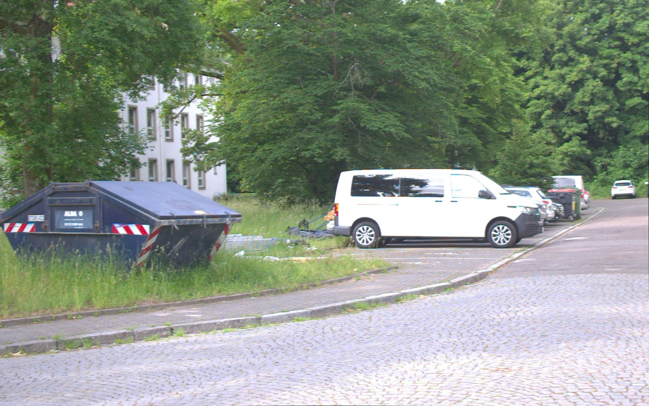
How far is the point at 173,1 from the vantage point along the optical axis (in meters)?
34.7

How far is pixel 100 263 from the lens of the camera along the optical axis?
16.2 m

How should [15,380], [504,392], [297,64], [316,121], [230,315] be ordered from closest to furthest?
1. [504,392]
2. [15,380]
3. [230,315]
4. [297,64]
5. [316,121]

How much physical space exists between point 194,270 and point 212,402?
27.2ft

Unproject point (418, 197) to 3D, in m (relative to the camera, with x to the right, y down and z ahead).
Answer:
(2.39, -0.03, 28.73)

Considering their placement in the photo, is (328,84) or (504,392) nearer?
(504,392)

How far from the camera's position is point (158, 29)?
106 feet

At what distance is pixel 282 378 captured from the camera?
916 cm

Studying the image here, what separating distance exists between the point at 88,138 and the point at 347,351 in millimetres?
24605

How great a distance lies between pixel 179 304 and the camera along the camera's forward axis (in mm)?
15336

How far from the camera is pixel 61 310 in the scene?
47.3 ft

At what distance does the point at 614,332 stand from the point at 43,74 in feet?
89.7

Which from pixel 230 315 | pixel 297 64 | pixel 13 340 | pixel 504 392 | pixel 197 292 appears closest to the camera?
pixel 504 392

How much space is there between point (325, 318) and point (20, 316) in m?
3.80

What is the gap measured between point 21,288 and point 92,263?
1207 mm

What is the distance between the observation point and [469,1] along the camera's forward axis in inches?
2187

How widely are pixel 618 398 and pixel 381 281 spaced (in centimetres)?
1065

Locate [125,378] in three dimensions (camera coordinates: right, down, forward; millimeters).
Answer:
(-1614, 1461, 9494)

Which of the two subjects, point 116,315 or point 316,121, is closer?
point 116,315

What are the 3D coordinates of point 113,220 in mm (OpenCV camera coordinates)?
(-2959, 299, 16441)

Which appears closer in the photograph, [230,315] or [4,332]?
[4,332]

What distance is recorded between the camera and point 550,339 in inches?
442

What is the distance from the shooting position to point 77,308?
14607 mm
